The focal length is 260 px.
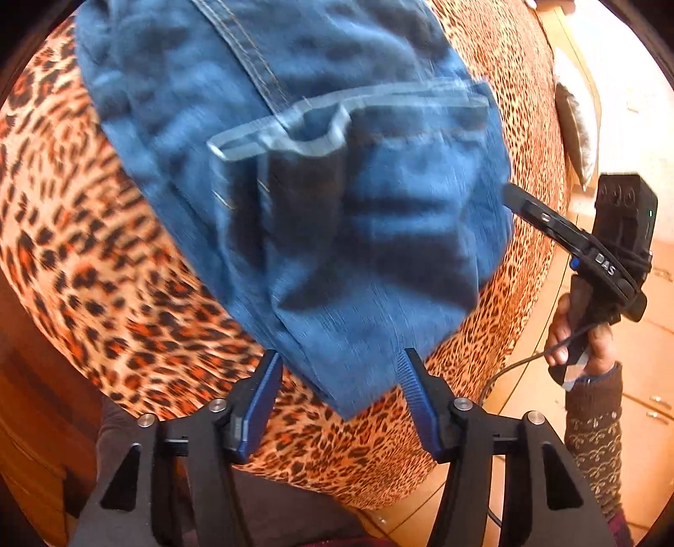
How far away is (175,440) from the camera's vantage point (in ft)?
0.198

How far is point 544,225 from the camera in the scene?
0.647 feet

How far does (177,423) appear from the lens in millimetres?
67

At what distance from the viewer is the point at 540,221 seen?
0.197m

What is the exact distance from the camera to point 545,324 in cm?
78.7

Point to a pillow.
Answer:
(575,126)

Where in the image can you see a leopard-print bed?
[105,274]

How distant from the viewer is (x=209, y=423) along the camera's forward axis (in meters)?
0.069
